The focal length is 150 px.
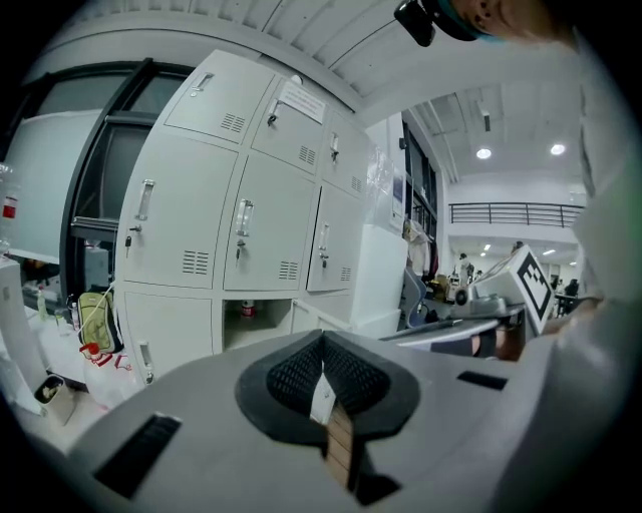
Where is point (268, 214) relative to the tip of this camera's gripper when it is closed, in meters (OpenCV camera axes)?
(-0.178, -0.186, 0.355)

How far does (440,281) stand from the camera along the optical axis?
13.159 ft

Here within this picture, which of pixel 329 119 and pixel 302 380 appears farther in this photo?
pixel 329 119

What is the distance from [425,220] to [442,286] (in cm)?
206.2

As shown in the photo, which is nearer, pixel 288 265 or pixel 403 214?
pixel 288 265

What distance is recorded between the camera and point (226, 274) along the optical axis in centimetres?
39.6

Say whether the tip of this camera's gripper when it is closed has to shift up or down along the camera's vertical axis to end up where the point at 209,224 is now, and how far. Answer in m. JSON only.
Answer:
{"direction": "up", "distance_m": 0.140}

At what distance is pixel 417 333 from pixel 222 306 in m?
0.48

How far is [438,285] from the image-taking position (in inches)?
151.49

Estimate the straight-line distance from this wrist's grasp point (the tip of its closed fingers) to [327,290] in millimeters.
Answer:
536

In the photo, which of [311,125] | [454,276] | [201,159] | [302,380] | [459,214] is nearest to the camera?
[302,380]

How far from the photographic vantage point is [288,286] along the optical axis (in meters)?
0.53

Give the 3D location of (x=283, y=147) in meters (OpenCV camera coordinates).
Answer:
(-0.136, -0.393, 0.472)

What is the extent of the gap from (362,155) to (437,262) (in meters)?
2.64

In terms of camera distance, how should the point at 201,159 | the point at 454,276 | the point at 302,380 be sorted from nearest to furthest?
the point at 302,380 → the point at 201,159 → the point at 454,276

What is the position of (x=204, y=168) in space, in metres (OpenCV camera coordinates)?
(-0.332, -0.248, 0.332)

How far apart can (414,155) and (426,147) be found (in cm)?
104.4

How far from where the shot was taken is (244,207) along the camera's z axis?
41.2 centimetres

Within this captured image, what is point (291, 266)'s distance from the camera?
0.53 m

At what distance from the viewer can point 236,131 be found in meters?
0.37

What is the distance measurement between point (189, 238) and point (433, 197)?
7067mm

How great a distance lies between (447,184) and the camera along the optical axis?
542.1 cm

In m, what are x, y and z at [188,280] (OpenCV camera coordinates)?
(-0.364, 0.066, 0.334)

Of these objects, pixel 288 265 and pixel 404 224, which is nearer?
pixel 288 265

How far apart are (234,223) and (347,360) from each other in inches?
17.71

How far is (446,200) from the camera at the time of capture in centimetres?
530.1

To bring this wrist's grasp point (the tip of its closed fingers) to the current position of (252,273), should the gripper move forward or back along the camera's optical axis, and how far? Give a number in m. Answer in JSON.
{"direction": "forward", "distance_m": 0.335}
